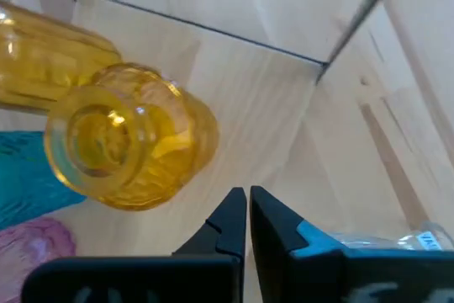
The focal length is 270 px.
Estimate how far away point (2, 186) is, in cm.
14.9
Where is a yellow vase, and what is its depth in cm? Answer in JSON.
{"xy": [132, 133], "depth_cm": 11.0}
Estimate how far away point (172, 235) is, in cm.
21.5
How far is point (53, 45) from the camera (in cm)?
14.9
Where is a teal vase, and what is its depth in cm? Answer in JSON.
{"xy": [5, 188], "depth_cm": 15.1}
